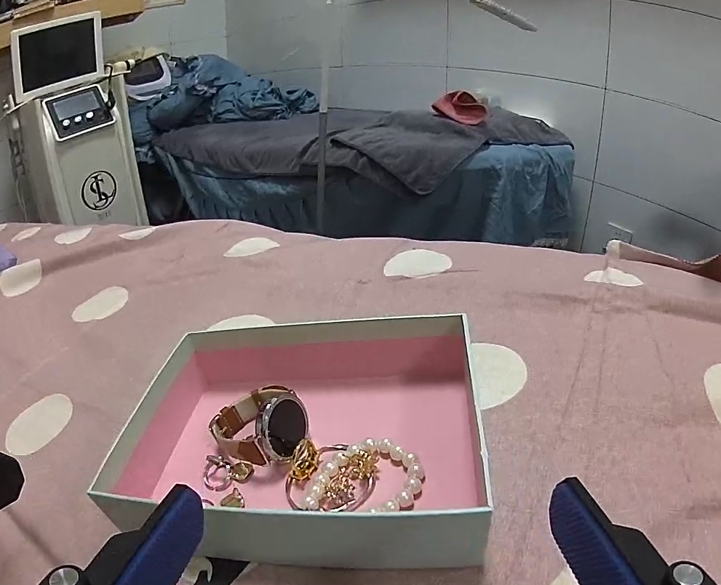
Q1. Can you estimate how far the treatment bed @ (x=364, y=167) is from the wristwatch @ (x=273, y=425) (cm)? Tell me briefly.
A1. It comes to 73.3 cm.

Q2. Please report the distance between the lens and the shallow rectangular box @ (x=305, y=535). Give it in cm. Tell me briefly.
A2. Maybe 16.9 cm.

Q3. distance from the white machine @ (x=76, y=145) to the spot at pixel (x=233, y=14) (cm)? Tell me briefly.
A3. Approximately 173.0 cm.

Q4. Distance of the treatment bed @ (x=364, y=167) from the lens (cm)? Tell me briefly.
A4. Roughly 89.2 cm.

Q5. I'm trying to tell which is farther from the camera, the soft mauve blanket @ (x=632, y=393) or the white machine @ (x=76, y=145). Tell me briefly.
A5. The farther one is the white machine.

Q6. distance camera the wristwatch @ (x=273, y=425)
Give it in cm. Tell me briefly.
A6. I'd say 24.1 cm.

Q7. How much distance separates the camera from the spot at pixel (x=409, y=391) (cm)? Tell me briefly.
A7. Close to 29.1 cm.

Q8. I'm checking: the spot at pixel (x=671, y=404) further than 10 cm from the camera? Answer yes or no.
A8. Yes.

